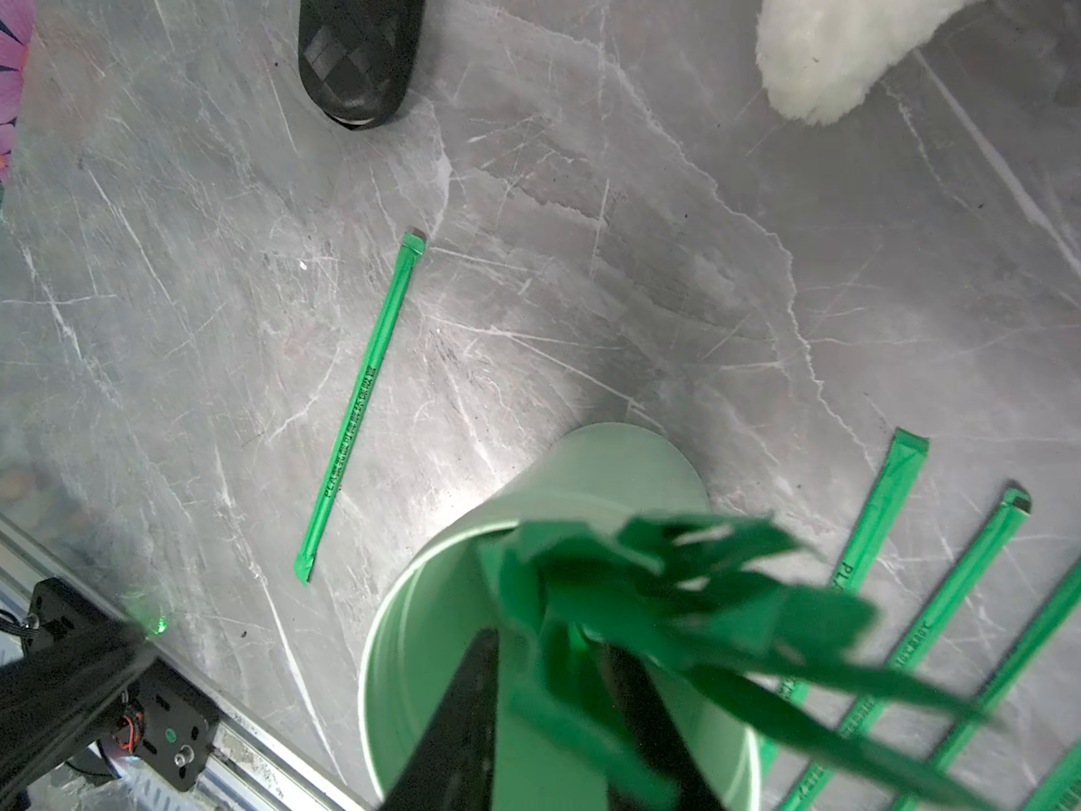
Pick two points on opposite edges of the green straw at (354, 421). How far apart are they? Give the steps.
Physical size ~ 23.3 cm
Opposite edges: (301, 580), (416, 236)
Apparent size = sqrt((416 - 301)**2 + (580 - 236)**2) = 363 px
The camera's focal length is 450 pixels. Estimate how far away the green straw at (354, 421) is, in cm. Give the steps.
Distance = focal length * physical size / apparent size = 450 * 23.3 / 363 = 28.9 cm
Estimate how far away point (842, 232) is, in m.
0.22
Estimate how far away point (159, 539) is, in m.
0.35
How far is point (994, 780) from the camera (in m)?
0.22
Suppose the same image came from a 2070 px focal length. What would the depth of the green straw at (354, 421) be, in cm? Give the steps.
Distance = focal length * physical size / apparent size = 2070 * 23.3 / 363 = 132.9 cm
